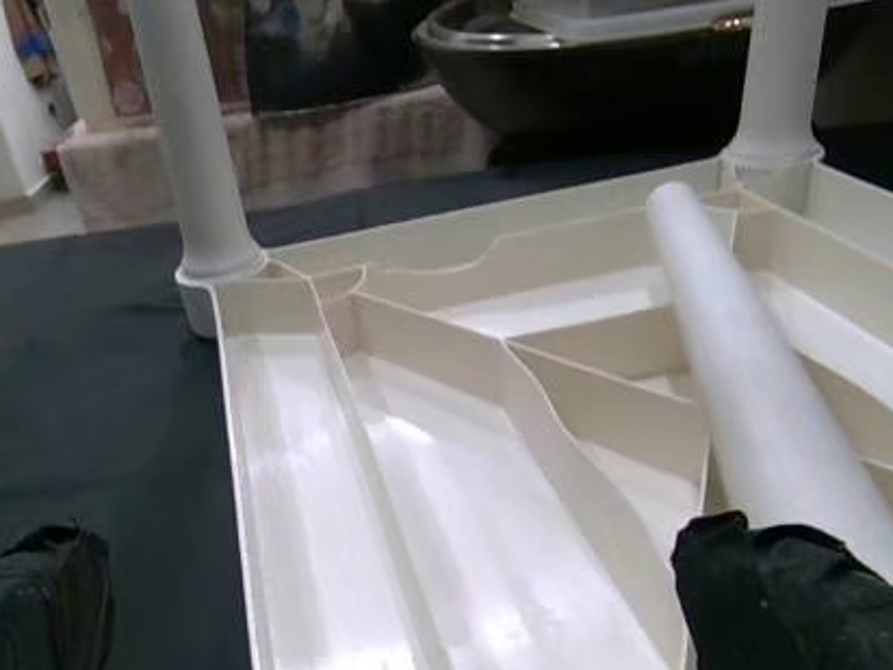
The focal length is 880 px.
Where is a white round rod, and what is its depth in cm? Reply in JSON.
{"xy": [766, 456], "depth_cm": 25.0}
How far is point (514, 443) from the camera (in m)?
0.339
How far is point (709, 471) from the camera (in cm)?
28.4
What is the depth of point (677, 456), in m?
0.300
